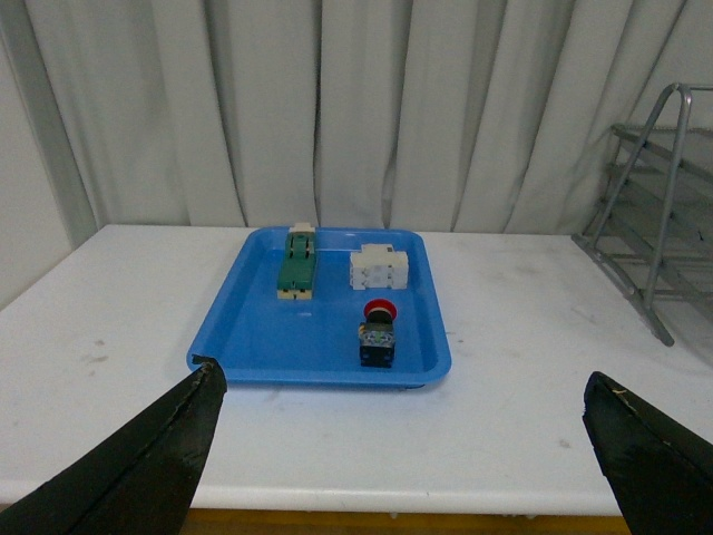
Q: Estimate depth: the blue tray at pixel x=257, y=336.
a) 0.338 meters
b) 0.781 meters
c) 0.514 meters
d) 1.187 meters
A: c)
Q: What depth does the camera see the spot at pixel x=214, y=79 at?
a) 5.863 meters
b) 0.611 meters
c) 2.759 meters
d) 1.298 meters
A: b)
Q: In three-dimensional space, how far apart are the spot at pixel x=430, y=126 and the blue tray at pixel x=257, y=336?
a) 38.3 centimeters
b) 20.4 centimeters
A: a)
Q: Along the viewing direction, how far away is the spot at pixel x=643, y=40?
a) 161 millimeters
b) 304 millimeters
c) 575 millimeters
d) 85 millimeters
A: c)
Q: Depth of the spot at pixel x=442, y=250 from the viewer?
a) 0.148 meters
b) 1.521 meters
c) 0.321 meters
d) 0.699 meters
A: d)
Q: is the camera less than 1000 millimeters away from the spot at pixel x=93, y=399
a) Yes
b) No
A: a)
